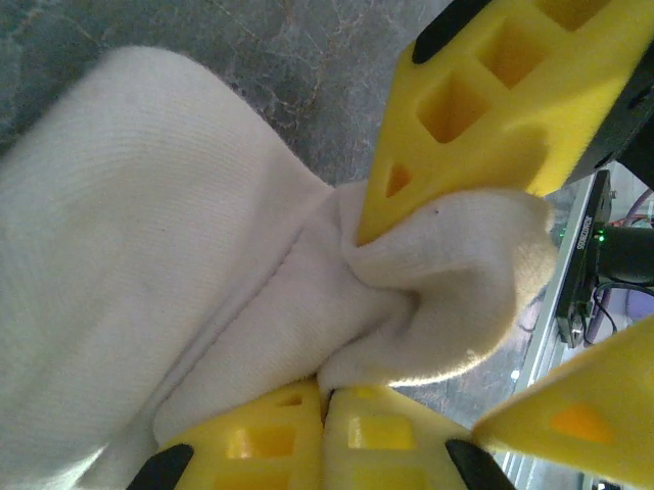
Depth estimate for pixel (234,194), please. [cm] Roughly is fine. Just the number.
8

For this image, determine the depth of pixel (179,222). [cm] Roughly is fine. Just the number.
7

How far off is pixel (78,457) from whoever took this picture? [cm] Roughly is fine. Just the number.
7

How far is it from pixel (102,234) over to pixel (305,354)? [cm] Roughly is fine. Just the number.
4

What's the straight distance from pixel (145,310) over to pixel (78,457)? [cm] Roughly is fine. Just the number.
3

